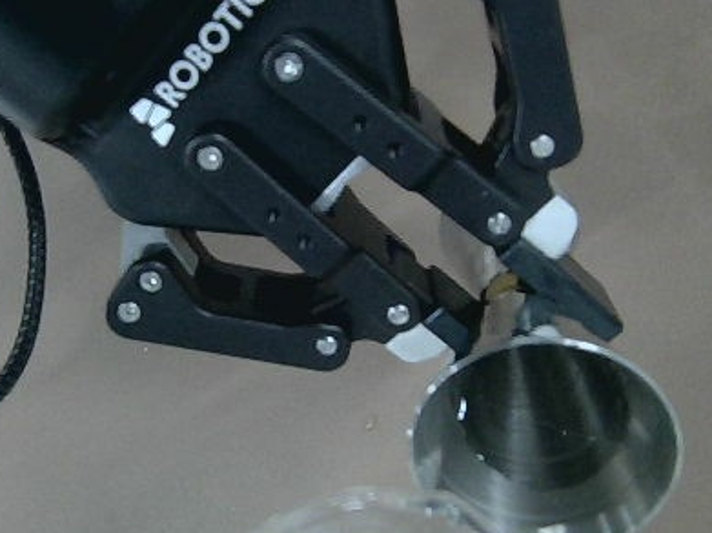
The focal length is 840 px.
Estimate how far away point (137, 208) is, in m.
0.186
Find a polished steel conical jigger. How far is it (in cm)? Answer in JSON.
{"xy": [545, 430], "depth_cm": 16.6}
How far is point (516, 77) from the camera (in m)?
0.165
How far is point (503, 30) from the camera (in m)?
0.160
